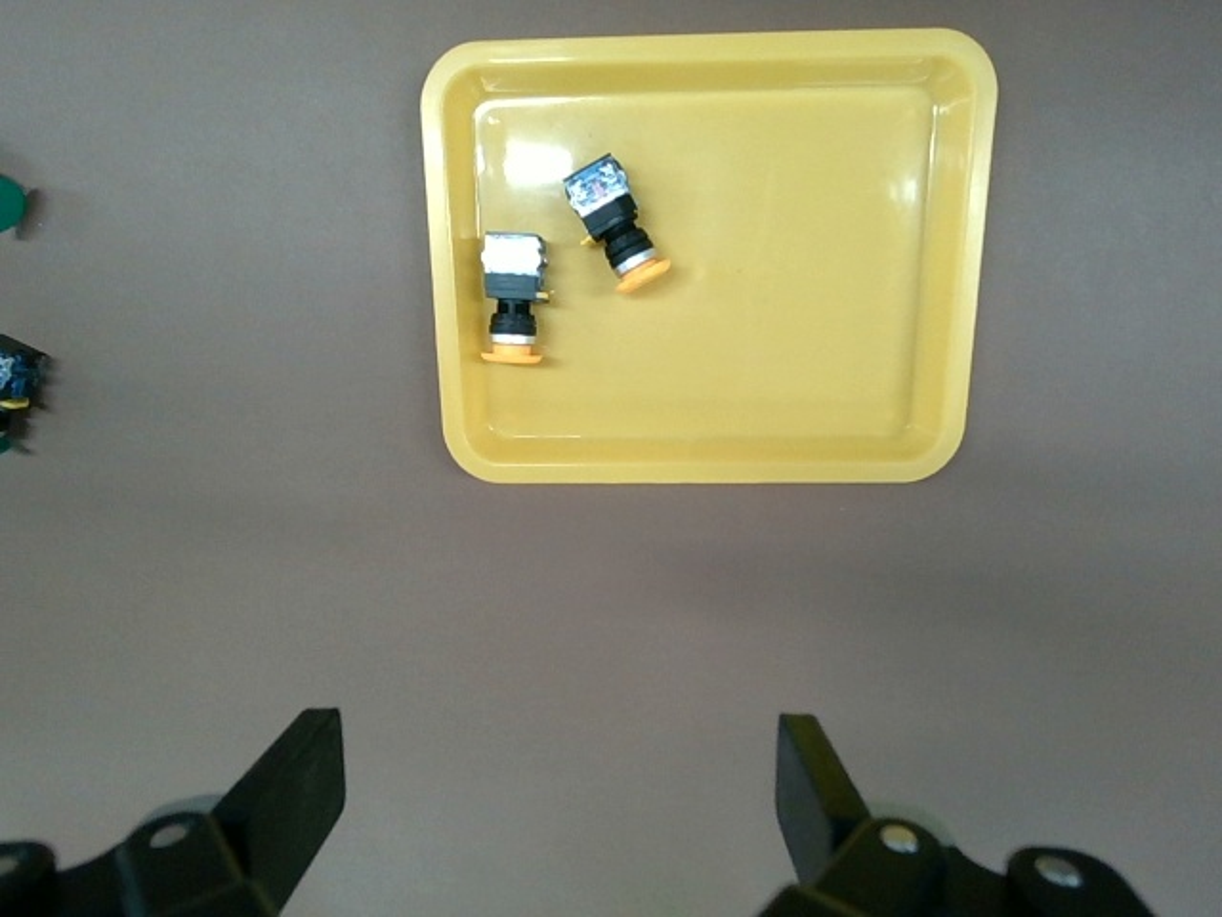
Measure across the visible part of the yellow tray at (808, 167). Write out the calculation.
True span ~ 33.4 cm
Opposite edges: (432, 255), (980, 255)
Apparent span = 980 - 432 = 548 px
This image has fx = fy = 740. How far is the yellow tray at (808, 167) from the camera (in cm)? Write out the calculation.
Depth = focal length * true span / apparent span = 740 * 33.4 / 548 = 45.1 cm
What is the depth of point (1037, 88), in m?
0.44
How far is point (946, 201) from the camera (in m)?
0.45
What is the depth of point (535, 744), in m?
0.56
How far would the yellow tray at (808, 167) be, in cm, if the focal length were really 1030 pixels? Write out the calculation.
Depth = focal length * true span / apparent span = 1030 * 33.4 / 548 = 62.8 cm
